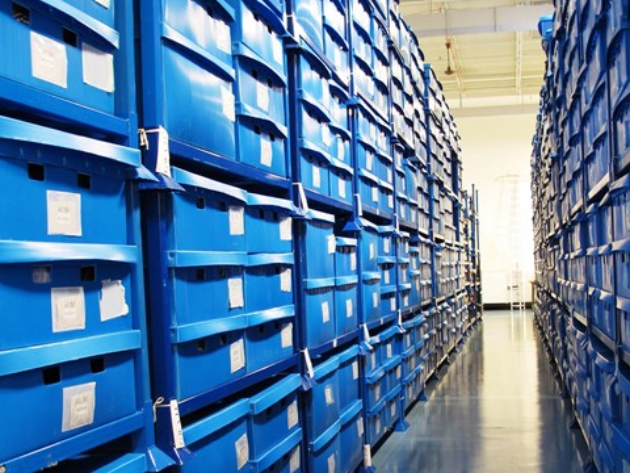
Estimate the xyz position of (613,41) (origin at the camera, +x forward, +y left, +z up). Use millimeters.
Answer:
(2659, -1266, 827)

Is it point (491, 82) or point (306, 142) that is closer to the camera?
point (306, 142)

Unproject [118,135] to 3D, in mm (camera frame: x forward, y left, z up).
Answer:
(1757, 533, 273)

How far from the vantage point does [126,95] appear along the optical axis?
69.9 inches

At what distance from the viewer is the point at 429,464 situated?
429 centimetres

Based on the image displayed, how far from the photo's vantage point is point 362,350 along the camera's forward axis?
4.15m

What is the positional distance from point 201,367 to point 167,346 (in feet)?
0.76

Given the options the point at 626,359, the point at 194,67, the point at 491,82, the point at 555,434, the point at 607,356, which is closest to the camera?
the point at 194,67

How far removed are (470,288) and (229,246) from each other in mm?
11853

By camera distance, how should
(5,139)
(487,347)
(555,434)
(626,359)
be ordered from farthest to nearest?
1. (487,347)
2. (555,434)
3. (626,359)
4. (5,139)

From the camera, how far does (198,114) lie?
7.02 feet

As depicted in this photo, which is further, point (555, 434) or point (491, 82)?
point (491, 82)

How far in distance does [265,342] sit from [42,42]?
1.54 metres

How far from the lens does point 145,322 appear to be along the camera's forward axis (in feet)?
5.97

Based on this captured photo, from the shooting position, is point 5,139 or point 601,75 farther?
point 601,75

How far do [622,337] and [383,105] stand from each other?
3.06m

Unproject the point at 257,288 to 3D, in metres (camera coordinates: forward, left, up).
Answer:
(2.58, 0.23, -0.21)

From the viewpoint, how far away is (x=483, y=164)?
1729cm

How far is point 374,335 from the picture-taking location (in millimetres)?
4958

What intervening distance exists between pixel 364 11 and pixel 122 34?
10.8 ft

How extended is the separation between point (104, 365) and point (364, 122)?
132 inches

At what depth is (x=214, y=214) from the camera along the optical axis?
87.7 inches

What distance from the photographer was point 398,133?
5.88 metres
